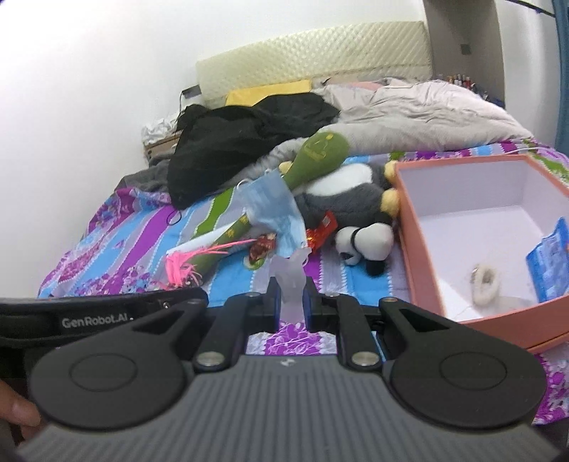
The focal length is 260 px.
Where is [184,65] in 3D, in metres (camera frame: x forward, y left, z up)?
(1.811, 0.872, 1.285)

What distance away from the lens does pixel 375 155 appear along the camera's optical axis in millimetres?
682

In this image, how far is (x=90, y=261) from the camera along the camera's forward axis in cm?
60.0

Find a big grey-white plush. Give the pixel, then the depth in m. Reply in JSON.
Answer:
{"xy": [345, 195], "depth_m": 0.439}

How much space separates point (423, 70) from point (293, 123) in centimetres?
153.4

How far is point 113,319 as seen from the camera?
0.10 metres

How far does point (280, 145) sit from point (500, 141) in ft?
2.36

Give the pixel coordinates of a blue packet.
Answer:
(549, 259)

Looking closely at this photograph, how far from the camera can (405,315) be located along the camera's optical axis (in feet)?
0.27

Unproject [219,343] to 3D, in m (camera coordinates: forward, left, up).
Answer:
(0.063, 0.018, -0.033)

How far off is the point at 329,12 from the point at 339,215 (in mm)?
1887

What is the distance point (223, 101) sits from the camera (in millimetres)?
1875

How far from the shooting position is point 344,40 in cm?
156.5

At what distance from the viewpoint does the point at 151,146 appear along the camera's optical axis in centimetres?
177.8

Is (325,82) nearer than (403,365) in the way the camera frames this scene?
No

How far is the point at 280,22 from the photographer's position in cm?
159.7

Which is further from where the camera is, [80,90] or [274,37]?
[274,37]

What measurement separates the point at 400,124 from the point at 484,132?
0.31 meters
